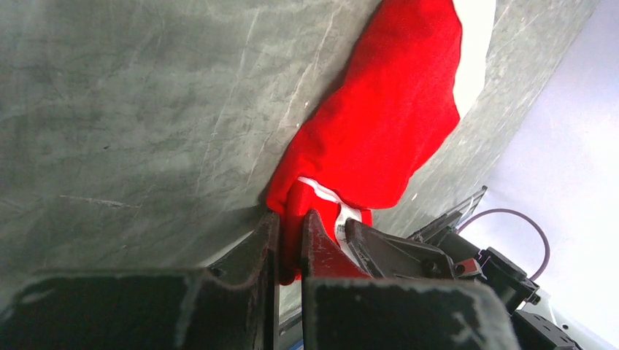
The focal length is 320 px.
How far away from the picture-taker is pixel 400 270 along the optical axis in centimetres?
18.3

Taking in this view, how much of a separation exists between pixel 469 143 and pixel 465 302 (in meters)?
0.380

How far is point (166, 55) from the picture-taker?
0.264ft

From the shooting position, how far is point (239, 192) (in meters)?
0.128

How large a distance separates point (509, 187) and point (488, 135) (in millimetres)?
322

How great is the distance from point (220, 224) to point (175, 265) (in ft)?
0.075

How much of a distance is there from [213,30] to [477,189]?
0.648 meters

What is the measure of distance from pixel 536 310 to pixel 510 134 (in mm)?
309

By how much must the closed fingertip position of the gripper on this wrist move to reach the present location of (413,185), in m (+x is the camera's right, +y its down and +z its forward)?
(0.103, -0.009, 0.143)

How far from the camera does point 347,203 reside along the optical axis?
0.551ft

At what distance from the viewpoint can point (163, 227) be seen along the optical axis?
0.110 metres

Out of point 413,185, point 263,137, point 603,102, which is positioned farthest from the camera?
point 603,102

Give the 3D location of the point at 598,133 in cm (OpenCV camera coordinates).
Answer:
(52.8, -8.0, 56.7)

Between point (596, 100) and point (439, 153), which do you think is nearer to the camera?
point (439, 153)

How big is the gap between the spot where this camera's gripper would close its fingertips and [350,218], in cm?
3.9

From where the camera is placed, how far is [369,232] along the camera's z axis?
0.178m

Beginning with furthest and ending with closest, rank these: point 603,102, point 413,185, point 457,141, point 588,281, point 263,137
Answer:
1. point 588,281
2. point 603,102
3. point 457,141
4. point 413,185
5. point 263,137

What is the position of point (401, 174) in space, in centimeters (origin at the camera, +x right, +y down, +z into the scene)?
(5.1, -0.1, 17.4)

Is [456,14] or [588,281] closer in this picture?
[456,14]

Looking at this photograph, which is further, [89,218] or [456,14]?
[456,14]

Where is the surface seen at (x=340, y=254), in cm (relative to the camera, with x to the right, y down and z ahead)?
(0.9, 2.2, 9.0)

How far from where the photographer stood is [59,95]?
2.71 inches

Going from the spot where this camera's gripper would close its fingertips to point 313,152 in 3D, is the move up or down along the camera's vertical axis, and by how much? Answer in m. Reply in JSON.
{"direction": "up", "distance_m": 0.028}

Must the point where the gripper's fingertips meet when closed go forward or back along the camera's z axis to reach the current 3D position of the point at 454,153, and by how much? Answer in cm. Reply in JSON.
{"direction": "forward", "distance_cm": 19.0}

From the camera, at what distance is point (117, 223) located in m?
0.096

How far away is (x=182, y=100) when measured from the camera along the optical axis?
90 millimetres

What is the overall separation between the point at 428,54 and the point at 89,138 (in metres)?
0.127
